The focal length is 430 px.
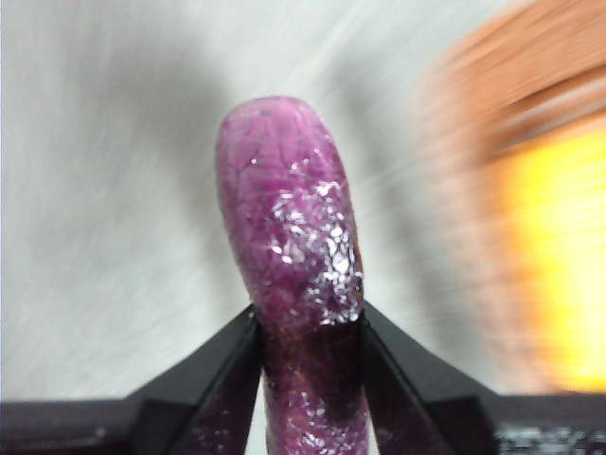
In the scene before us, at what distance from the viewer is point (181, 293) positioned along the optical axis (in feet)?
0.98

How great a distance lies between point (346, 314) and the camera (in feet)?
0.36

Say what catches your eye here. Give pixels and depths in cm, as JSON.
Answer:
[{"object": "eggplant", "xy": [294, 238], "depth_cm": 10.1}]

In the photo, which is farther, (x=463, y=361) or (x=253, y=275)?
(x=463, y=361)

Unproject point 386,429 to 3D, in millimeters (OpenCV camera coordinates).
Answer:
(18, 46, 99)

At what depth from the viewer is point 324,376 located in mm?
113

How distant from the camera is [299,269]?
0.10 metres

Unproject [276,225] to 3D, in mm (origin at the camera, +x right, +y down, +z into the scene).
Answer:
(-8, -1, 101)

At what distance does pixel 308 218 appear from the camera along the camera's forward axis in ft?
0.33

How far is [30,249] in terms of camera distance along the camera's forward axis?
276mm

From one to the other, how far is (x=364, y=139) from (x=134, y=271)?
0.630 ft

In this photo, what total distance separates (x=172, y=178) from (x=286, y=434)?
0.23 m

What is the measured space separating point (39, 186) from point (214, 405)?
265 mm

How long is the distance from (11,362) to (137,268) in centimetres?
8.9

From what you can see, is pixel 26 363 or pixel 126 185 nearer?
pixel 26 363

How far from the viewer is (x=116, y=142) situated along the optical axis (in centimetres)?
30.8

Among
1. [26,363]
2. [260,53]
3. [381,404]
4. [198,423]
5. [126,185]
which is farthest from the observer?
[260,53]

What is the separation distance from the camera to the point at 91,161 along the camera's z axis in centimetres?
29.9
